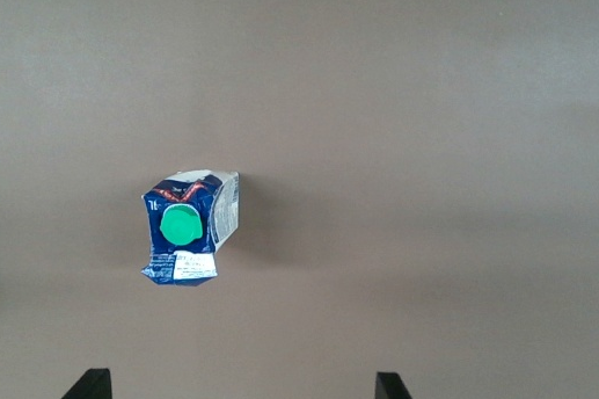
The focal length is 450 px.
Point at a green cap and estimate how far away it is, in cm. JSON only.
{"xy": [180, 220], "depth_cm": 36.6}
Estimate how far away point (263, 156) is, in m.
0.54
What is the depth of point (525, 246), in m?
0.56
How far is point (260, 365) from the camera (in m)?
0.60
